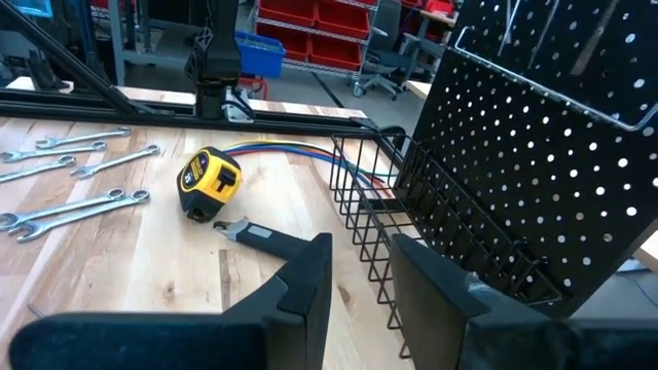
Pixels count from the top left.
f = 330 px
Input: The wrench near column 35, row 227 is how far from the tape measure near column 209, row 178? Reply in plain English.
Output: The segment joining the tape measure near column 209, row 178 and the wrench near column 35, row 227 has a length of 193 mm.
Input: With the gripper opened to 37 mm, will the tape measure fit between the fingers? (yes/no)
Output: no
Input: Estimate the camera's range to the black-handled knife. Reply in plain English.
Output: Measured from the camera, the black-handled knife is 406 mm away.
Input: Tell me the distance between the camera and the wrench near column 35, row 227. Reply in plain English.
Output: The picture puts the wrench near column 35, row 227 at a depth of 368 mm.
